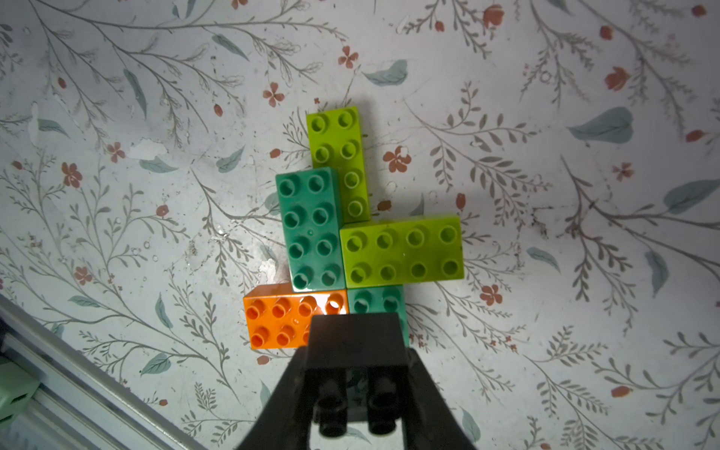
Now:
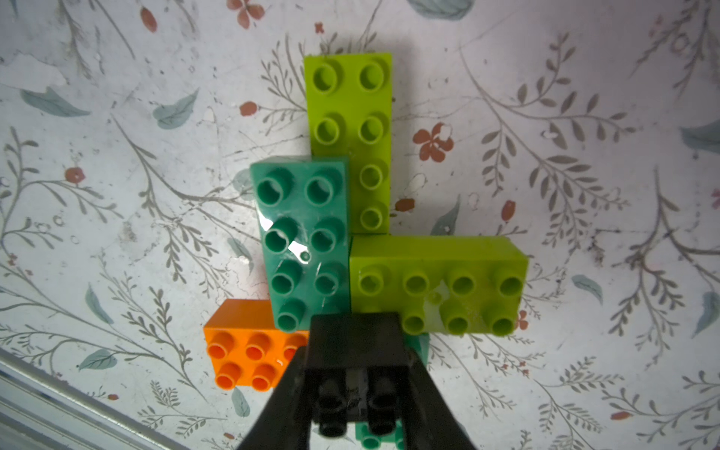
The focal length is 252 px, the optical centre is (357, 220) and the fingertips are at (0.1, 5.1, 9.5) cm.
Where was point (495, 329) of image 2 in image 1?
[446, 271]
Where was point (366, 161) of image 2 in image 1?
[347, 170]
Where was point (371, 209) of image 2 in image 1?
[354, 201]
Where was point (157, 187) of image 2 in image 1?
[214, 212]
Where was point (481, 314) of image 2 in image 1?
[433, 263]
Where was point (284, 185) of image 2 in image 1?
[295, 184]
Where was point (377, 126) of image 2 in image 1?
[351, 147]
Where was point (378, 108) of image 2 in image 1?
[351, 137]
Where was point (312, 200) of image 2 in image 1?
[312, 190]
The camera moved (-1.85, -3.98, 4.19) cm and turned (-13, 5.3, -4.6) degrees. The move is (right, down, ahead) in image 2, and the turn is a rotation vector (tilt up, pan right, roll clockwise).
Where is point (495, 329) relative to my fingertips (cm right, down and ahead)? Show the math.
In image 1: (446, 271)
Lens distortion: small
Without the rotation = (446, 271) rotated by (13, -5.3, 4.6) degrees = (417, 218)
Disparity in y = 218 - 329 = -111 px
Pixels from centre = 218 - 220 = -2 px
Depth = (focal length * move down - pixels from centre * move ahead) / disparity = (252 * (-3.98) - (-2) * 4.19) / (-111) = (-1002.96 - (-8.38)) / (-111) = -994.58 / (-111) = 9.0 cm
Right of the camera: about 4.9 cm
Down from the camera: about 3.6 cm
From the fingertips = (right, down, depth) - fingertips = (4.9, 3.6, 9.0) - (0.1, 5.1, 9.5) = (4.8, -1.5, -0.5) cm
Is that point where the fingertips would close? maybe
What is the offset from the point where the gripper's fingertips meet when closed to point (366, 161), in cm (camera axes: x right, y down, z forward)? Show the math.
In image 1: (347, 170)
Lens distortion: small
Without the rotation = (347, 170) rotated by (13, -5.3, 4.6) degrees = (329, 104)
Disparity in y = 104 - 161 = -57 px
Pixels from centre = 104 - 220 = -116 px
Depth = (focal length * move down - pixels from centre * move ahead) / disparity = (252 * (-3.98) - (-116) * 4.19) / (-57) = (-1002.96 - (-486.04)) / (-57) = -516.92 / (-57) = 9.1 cm
Right of the camera = (x - centre x) * depth / focal length = (366 - 357) * 9.1 / 252 = 0.3 cm
Down from the camera = (y - centre y) * depth / focal length = (161 - 220) * 9.1 / 252 = -2.1 cm
From the fingertips = (right, down, depth) - fingertips = (0.3, -2.1, 9.1) - (0.1, 5.1, 9.5) = (0.2, -7.2, -0.4) cm
Is that point where the fingertips would close? no
